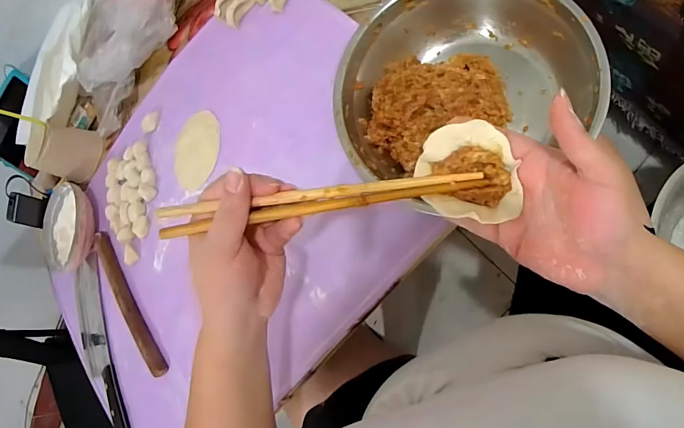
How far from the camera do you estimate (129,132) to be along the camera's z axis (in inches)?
24.50

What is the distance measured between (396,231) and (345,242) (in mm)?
55

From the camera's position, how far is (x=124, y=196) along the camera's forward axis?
58.4 centimetres

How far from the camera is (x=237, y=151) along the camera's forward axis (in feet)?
1.72

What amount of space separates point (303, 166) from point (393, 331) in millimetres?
576

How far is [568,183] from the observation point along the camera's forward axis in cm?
22.3

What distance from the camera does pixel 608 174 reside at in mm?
202

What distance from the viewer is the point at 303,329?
44.5cm

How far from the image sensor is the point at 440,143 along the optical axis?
27.3 cm

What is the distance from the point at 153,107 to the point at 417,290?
2.151 feet

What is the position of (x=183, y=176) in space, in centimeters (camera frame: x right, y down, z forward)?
(-22.3, -5.0, 56.1)

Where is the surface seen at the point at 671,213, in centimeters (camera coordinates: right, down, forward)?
(51.1, -0.1, 52.3)

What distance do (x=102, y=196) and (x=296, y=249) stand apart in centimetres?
40.6

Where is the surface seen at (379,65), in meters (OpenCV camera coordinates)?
(0.033, -0.153, 0.427)

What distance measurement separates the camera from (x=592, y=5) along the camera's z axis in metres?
0.53

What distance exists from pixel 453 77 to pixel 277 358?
1.146ft

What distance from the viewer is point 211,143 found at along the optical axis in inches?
21.38
